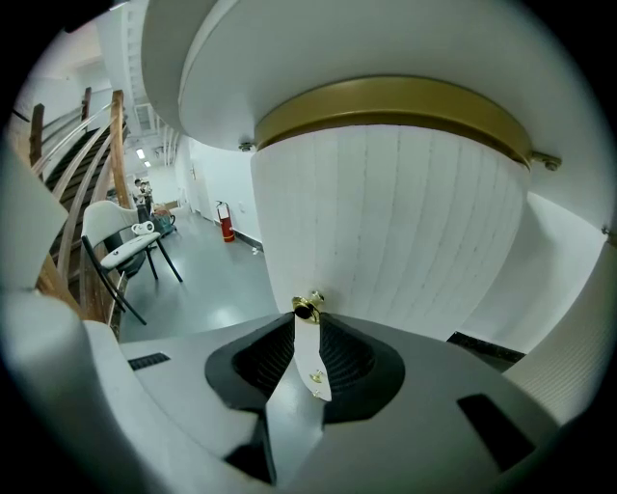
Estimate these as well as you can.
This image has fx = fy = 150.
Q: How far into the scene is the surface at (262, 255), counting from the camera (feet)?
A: I'd estimate 4 feet.
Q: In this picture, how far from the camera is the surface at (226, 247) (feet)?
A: Maybe 5 feet.
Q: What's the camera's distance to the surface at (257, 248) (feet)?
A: 5 feet, roughly.
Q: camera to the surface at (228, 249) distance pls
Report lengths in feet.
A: That's 5 feet.
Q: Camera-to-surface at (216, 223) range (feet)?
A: 7 feet, roughly.
